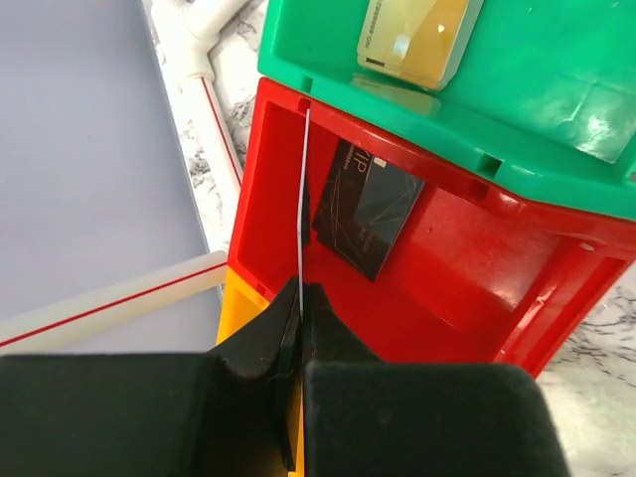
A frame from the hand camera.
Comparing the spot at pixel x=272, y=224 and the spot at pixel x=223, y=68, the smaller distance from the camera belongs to the spot at pixel x=272, y=224.
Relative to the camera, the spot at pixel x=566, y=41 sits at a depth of 0.173 meters.
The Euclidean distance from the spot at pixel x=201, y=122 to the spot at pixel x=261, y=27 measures 0.089 meters.
